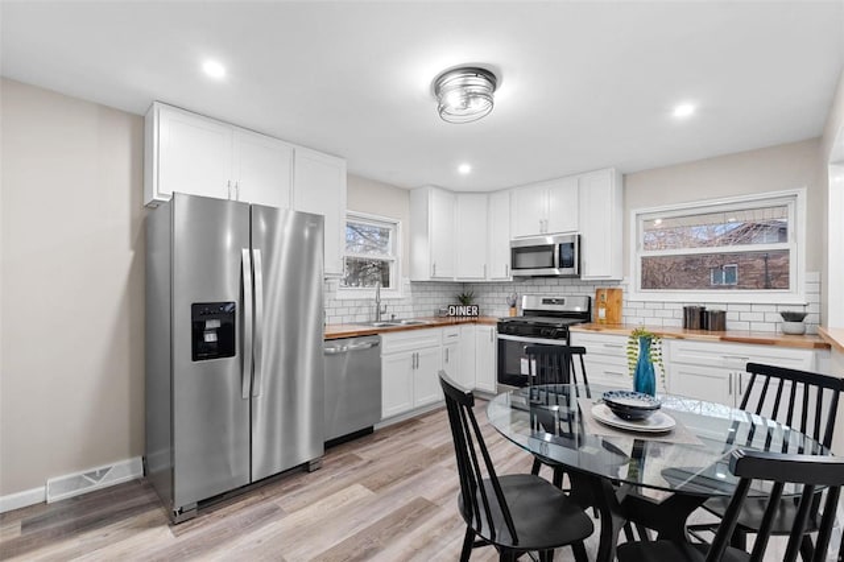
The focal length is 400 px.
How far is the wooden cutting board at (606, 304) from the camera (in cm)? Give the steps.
Edge pixels: (608, 287), (608, 325)
Real span ~ 38.7 cm
Apparent span = 325 - 287 = 38 px
Distance = focal length * real span / apparent span = 400 * 38.7 / 38 = 407.4 cm
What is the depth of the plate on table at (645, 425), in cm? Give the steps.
Edge pixels: (591, 414), (676, 424)
Real span ~ 34.8 cm
Apparent span = sqrt((676 - 591)**2 + (424 - 414)**2) = 86 px
Distance = focal length * real span / apparent span = 400 * 34.8 / 86 = 161.9 cm
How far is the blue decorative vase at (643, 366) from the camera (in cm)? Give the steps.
Edge pixels: (645, 335), (644, 394)
Real span ~ 26.7 cm
Apparent span = sqrt((645 - 644)**2 + (394 - 335)**2) = 59 px
Distance = focal length * real span / apparent span = 400 * 26.7 / 59 = 181.0 cm
